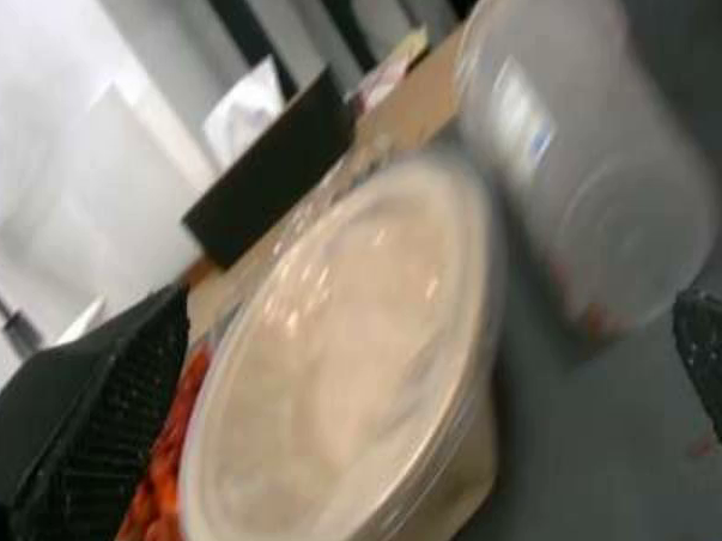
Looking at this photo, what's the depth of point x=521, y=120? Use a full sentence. Measured from the camera, point x=521, y=120 is 0.239 m away.
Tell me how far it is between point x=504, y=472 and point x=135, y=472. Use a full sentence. Between point x=504, y=472 and point x=135, y=472, the distance is 0.159 m.
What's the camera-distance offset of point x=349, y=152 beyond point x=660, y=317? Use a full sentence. Measured from the camera, point x=349, y=152 sits behind point x=660, y=317 by 0.501 m.
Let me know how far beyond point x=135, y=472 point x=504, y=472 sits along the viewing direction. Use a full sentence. The depth offset of point x=504, y=472 relative to point x=135, y=472 is 0.124 m.
